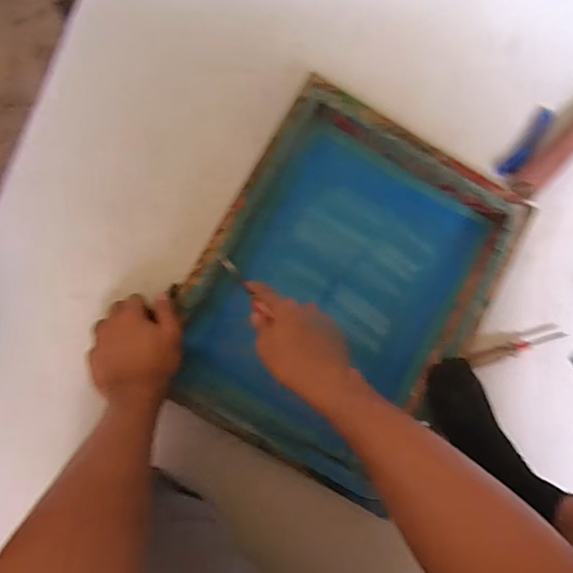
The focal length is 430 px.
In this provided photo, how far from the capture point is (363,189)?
1.965 feet

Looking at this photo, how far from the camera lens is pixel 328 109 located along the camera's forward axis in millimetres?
578

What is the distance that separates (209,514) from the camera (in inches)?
17.94

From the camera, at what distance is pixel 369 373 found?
1.945 feet

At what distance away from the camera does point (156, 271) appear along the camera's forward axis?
58.1cm

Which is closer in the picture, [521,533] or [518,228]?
[521,533]

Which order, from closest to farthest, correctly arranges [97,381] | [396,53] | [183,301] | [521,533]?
[521,533] → [97,381] → [183,301] → [396,53]

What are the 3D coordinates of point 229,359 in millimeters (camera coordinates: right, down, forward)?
(-71, 91, 535)

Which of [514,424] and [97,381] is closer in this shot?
[97,381]

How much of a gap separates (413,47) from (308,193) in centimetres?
29.2

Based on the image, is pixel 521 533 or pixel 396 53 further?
pixel 396 53

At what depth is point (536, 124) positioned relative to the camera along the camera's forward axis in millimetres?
639

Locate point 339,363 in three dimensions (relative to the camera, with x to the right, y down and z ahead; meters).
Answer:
(0.050, 0.073, 0.409)

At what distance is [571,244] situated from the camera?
0.63m

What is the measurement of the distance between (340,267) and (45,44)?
0.53m

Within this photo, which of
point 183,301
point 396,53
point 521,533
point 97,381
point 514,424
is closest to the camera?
point 521,533

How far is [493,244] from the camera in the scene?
1.953ft

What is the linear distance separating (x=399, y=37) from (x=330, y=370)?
528 millimetres

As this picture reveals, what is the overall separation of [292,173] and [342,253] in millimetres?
129

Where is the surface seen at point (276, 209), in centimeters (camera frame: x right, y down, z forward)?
(-1.3, -10.3, 58.0)

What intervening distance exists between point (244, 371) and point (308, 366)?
0.486 ft

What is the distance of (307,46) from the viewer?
2.030 feet

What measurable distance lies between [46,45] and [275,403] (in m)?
0.59
